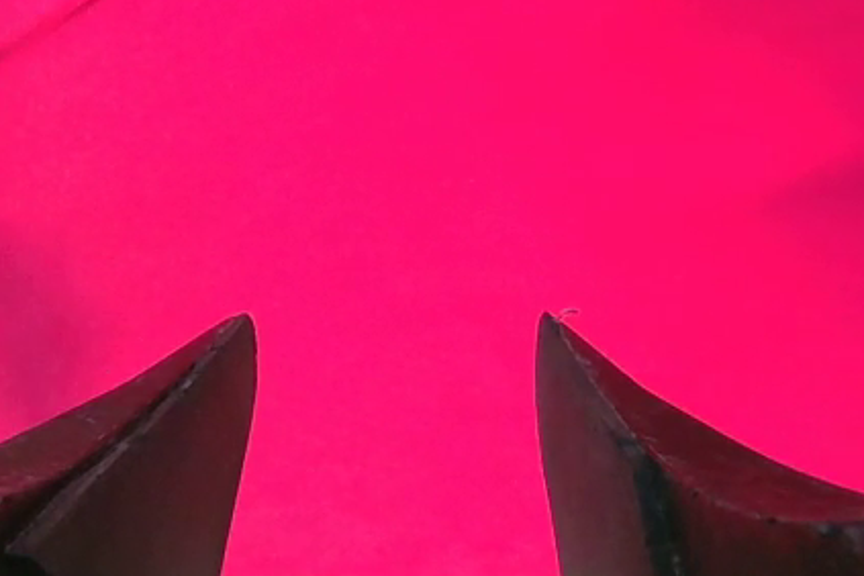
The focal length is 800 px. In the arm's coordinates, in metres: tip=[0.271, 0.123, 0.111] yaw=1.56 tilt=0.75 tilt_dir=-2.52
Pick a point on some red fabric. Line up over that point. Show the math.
Red fabric: at (393, 58)
Spot straight below the gripper: (575, 214)
Offset right in the image ≈ -0.059 m
Offset up in the image ≈ 0.043 m
Image right, in the arm's axes = (cos(yaw), sin(yaw)) = (cos(1.56), sin(1.56)) = (0.011, 1.000)
Image up, in the arm's axes = (-sin(yaw), cos(yaw)) = (-1.000, 0.011)
Move = offset right × image right + offset up × image up = -0.059 × (0.011, 1.000) + 0.043 × (-1.000, 0.011) = (-0.044, -0.059) m
Target = tip + move = (0.271, 0.123) + (-0.044, -0.059) = (0.227, 0.064) m
Length of the move = √((-0.044)² + (-0.059)²) = 0.074 m
Lined up before moving (within 0.02 m)? 0.074 ≥ 0.02, so no
